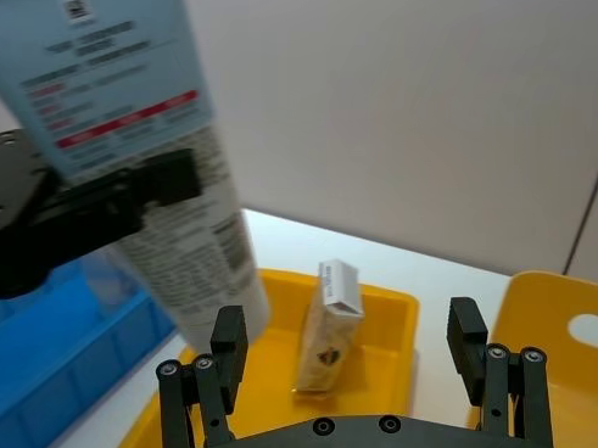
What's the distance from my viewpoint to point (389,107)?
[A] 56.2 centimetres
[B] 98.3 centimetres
A
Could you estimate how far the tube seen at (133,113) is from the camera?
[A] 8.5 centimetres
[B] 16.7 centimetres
B
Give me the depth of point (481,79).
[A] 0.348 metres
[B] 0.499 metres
B
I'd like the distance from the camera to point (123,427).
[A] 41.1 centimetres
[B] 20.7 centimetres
A
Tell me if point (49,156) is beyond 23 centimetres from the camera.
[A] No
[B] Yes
A
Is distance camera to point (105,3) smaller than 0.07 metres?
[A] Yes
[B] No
B
